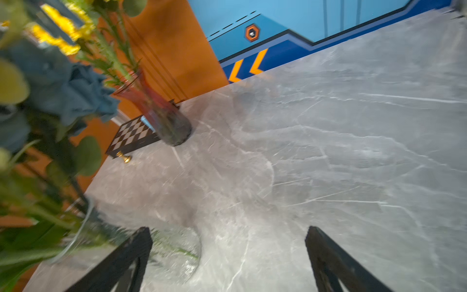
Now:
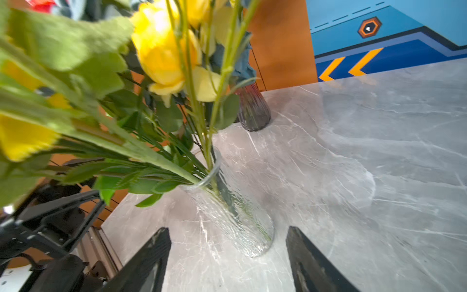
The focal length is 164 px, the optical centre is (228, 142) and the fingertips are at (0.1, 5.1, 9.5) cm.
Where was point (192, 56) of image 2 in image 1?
out of view
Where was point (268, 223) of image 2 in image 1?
[194, 241]
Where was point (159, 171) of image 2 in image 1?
out of view
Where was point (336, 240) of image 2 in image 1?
[250, 234]
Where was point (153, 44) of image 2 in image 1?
out of view
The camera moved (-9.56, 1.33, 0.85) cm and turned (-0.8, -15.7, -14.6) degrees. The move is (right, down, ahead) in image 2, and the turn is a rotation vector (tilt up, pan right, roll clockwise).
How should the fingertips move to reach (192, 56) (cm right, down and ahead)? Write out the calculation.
Same point in image 1: out of view, so can't triangulate
Depth by eye ≈ 10.4 cm
Right of the camera ≈ -2.3 cm
Down from the camera ≈ -5.1 cm
From the fingertips = (right, down, depth) - fingertips = (-2.3, -5.1, 10.4) - (0.1, 5.1, 9.5) = (-2.4, -10.2, 0.9) cm
Between the fingers? no
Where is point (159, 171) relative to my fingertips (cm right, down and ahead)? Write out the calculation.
Same point in image 1: out of view, so can't triangulate
Depth by eye ≈ 15.3 cm
Right of the camera ≈ -6.5 cm
Down from the camera ≈ 2.5 cm
From the fingertips = (right, down, depth) - fingertips = (-6.5, 2.5, 15.3) - (0.1, 5.1, 9.5) = (-6.6, -2.6, 5.8) cm
Between the fingers? no
